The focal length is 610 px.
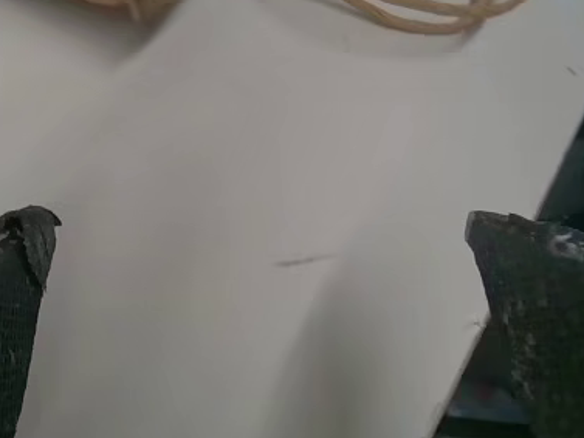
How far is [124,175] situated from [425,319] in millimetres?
79

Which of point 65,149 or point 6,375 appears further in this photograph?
point 65,149

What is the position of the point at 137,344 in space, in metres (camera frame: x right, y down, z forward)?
(-0.031, 0.025, 0.123)

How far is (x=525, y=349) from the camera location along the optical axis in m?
0.09

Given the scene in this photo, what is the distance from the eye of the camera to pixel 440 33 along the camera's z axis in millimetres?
199

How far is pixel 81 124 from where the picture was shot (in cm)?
13.9

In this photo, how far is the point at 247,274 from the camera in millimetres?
139

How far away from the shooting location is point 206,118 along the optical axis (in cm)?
15.3

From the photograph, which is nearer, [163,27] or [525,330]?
[525,330]

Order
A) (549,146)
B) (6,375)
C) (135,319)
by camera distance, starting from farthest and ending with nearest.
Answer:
1. (549,146)
2. (135,319)
3. (6,375)

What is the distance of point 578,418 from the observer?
0.260ft

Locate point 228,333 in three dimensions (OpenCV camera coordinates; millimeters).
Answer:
(-14, 24, 132)

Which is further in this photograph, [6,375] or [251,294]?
[251,294]

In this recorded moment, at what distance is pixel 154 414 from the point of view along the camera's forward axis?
118 millimetres

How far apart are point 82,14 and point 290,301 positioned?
91mm

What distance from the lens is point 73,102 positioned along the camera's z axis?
0.14 m

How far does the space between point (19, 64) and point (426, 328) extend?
11.7 centimetres

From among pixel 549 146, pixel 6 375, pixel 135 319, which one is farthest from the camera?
pixel 549 146

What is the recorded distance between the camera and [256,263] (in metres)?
0.14

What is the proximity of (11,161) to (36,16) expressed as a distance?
0.142 feet

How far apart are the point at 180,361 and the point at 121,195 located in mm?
39

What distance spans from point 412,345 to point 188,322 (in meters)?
0.05

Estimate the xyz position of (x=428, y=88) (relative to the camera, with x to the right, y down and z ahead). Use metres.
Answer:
(0.040, -0.039, 0.186)
